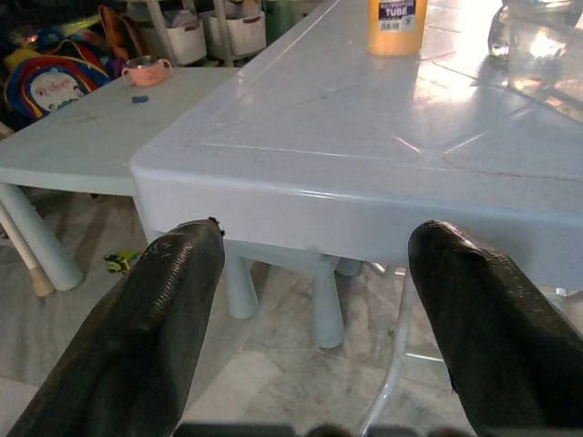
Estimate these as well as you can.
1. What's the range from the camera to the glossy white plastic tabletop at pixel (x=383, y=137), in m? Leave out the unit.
0.219
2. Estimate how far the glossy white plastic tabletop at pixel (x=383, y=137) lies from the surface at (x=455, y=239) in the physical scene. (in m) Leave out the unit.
0.145
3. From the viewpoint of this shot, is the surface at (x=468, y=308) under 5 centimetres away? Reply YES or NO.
NO.
